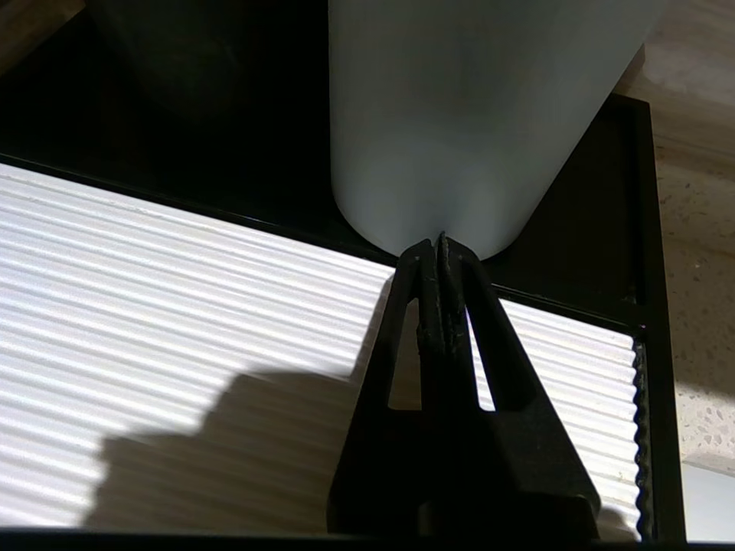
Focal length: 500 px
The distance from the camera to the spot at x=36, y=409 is 4.2 inches.
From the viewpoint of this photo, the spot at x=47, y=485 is 3.9 inches away.
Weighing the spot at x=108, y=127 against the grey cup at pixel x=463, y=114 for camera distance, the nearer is the grey cup at pixel x=463, y=114.
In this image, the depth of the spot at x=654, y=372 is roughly 5.0 inches.
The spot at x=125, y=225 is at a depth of 5.3 inches.
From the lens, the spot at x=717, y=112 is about 7.7 inches away.
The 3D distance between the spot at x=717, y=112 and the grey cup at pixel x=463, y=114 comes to 6.5 inches.
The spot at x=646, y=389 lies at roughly 4.9 inches from the camera.
